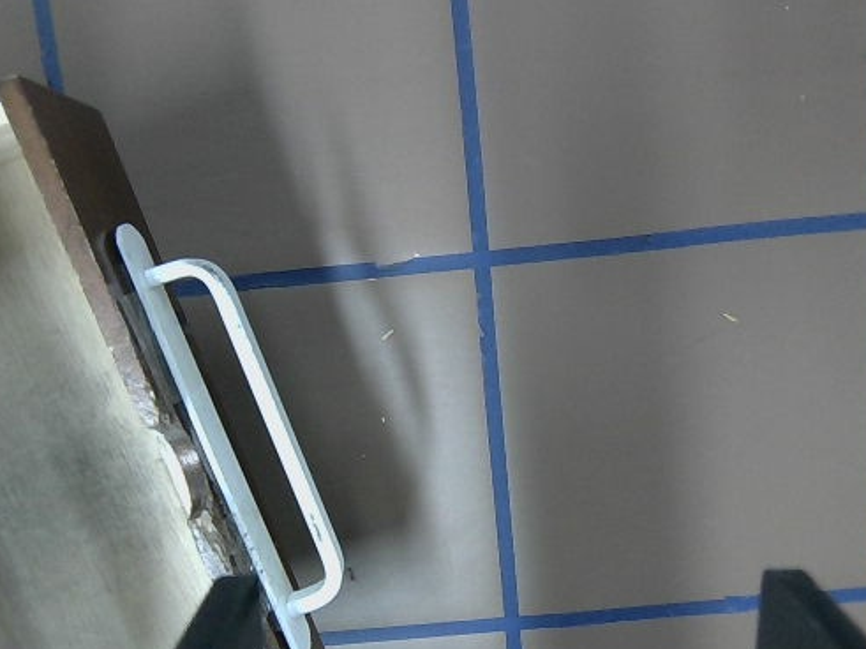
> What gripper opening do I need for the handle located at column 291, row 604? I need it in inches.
About 1.4 in
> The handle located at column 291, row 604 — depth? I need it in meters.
About 0.364 m
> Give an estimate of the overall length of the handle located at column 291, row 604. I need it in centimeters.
About 16.2 cm
